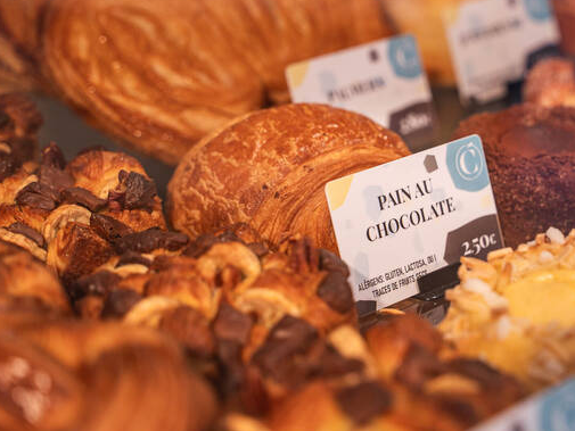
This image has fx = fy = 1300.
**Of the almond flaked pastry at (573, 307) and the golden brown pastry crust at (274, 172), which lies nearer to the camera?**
That would be the almond flaked pastry.

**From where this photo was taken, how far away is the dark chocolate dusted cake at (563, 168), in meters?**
That's 0.59 m.

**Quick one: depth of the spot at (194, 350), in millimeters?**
Roughly 448 mm.

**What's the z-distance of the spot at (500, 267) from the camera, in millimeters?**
Roughly 523 mm.

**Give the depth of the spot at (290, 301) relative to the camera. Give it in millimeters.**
Maybe 472 mm.

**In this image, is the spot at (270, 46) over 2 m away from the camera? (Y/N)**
N.

